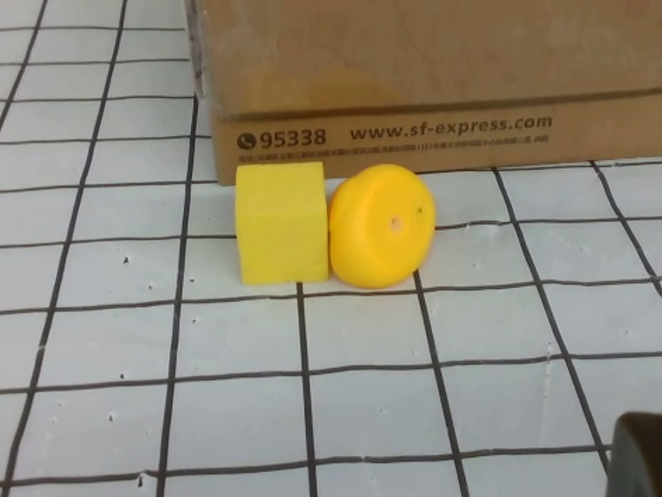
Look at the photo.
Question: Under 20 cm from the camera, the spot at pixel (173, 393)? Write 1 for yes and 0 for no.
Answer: 0

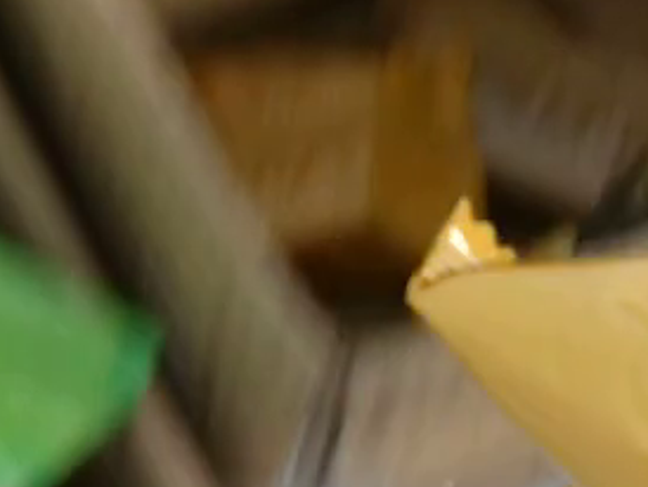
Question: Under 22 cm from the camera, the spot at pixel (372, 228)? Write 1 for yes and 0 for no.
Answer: 0

